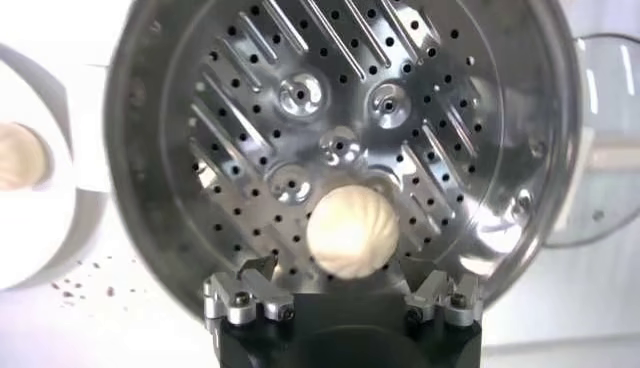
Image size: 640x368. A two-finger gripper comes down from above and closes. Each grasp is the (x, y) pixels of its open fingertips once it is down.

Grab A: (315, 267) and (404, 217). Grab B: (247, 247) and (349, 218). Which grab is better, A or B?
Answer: A

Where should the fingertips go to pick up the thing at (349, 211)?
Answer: [[300, 246], [401, 209]]

